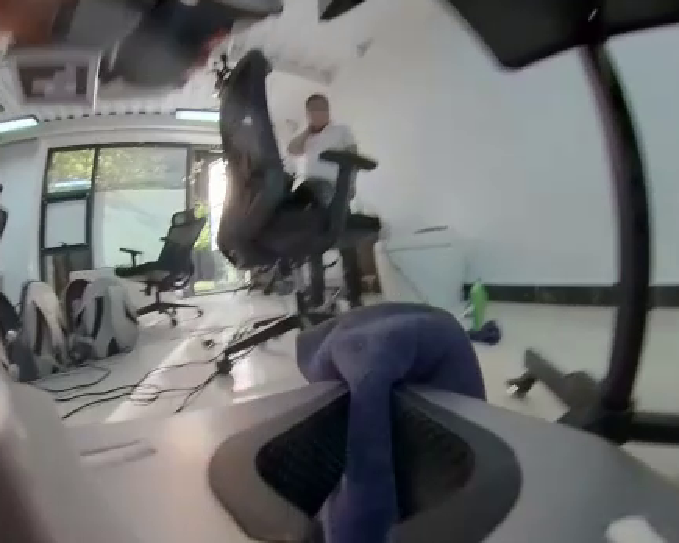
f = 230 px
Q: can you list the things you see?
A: there's a bluish-purple cloth, black office chairs, some grey and white backpacks, cables on the floor, a green bottle-like object, a person in a white top and big windows.
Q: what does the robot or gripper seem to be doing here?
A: it seems to be handling a dark bluish-purple cloth, though the exact goal isn't clear.
Q: Point (504, 415) or point (341, 376): which one is nearer the camera? Tell me briefly.
A: It's point (504, 415).
Q: Which of the two, point (248, 67) or the cloth at (381, 383), is further from the camera? Tell me briefly.
A: Point (248, 67), I'd say.
Q: Point (347, 476) — depth? No need to be exact. Tell me briefly.
A: I'd estimate 0.09 m.
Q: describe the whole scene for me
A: it's a bright, white-walled room that looks like an office, with black rolling chairs, bags and loose cables on a pale floor. a dark bluish-purple cloth hangs over a grey and black piece close to the camera, and a person in a white top stands behind a chair. light comes in through large windows at the back left, with greenery outside.
Q: Guess how far point (316, 447) is from the lens. No need to be exact. Tell me briefly.
A: It's about 0.07 m away.
